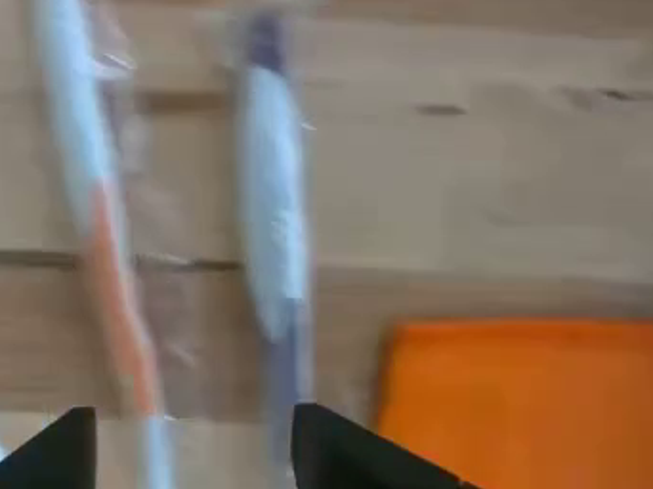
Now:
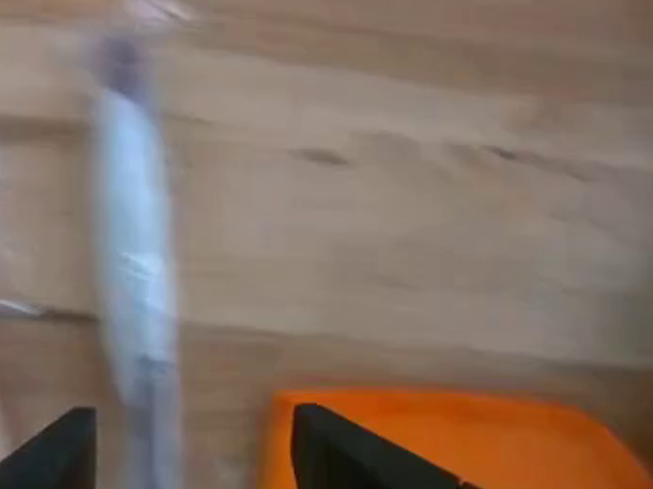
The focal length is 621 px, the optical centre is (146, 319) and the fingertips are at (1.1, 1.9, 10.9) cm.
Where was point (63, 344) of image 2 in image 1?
[213, 290]
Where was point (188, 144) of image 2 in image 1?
[322, 107]
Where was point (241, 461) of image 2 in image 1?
[366, 384]
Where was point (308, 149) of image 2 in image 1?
[432, 104]
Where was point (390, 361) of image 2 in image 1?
[501, 293]
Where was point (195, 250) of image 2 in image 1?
[326, 201]
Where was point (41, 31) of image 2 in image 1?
[192, 14]
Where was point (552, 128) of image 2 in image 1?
out of view
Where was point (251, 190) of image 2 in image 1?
[378, 144]
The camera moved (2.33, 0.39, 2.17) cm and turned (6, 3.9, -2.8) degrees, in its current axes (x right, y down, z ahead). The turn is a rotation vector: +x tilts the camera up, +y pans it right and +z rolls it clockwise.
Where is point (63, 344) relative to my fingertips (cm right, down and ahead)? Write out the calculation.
In image 1: (213, 290)
Lens distortion: small
Corrected for the turn = (213, 290) rotated by (-6, -3.9, 2.8) degrees = (170, 357)
Disparity in x = 170 - 63 = 107 px
Pixels from centre = 170 - 146 = 24 px
Depth = (focal length * move right - pixels from centre * move ahead) / disparity = (621 * 2.33 - 24 * 2.17) / 107 = (1446.93 - 52.08) / 107 = 1394.85 / 107 = 13.0 cm
Right of the camera = (x - centre x) * depth / focal length = (63 - 146) * 13.0 / 621 = -1.7 cm
Down from the camera = (y - centre y) * depth / focal length = (344 - 319) * 13.0 / 621 = 0.5 cm
Offset = (right, down, depth) - fingertips = (-1.7, 0.5, 13.0) - (1.1, 1.9, 10.9) = (-2.8, -1.4, 2.1) cm
Is that point where the fingertips would close? no
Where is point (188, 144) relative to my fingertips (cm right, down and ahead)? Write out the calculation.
In image 1: (322, 107)
Lens distortion: small
Corrected for the turn = (322, 107) rotated by (-6, -3.9, 2.8) degrees = (281, 188)
Disparity in x = 281 - 188 = 93 px
Pixels from centre = 281 - 146 = 135 px
Depth = (focal length * move right - pixels from centre * move ahead) / disparity = (621 * 2.33 - 135 * 2.17) / 93 = (1446.93 - 292.95) / 93 = 1153.98 / 93 = 12.4 cm
Right of the camera = (x - centre x) * depth / focal length = (188 - 146) * 12.4 / 621 = 0.8 cm
Down from the camera = (y - centre y) * depth / focal length = (144 - 319) * 12.4 / 621 = -3.5 cm
Offset = (right, down, depth) - fingertips = (0.8, -3.5, 12.4) - (1.1, 1.9, 10.9) = (-0.3, -5.4, 1.5) cm
Is that point where the fingertips would close? no
